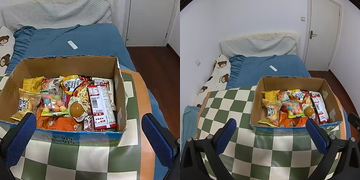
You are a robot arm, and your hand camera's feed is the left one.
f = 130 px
the cardboard box at <52, 66>-the yellow bun packet at <25, 104> closer to camera:
yellow bun packet
the blue sheet at <89, 36> ↔ the cardboard box at <52, 66> distance (cm):
98.6
farther from camera (the white remote at <72, 44> vs the red noodle packet at <102, 106>):
white remote
